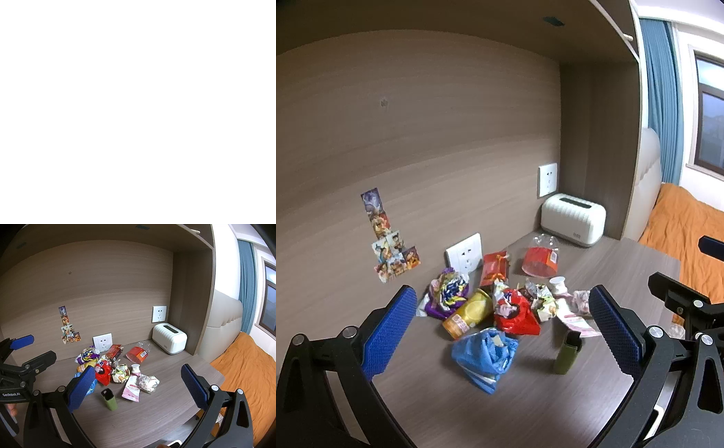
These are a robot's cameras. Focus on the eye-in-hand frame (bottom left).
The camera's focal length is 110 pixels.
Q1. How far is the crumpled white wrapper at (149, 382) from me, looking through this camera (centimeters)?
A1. 30

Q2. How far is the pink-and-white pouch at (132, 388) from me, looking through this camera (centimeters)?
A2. 31

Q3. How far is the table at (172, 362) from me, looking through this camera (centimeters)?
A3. 43

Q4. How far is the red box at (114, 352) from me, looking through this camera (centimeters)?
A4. 42

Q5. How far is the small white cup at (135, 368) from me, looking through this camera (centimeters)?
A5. 35

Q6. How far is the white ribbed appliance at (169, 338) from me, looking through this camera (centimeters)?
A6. 45

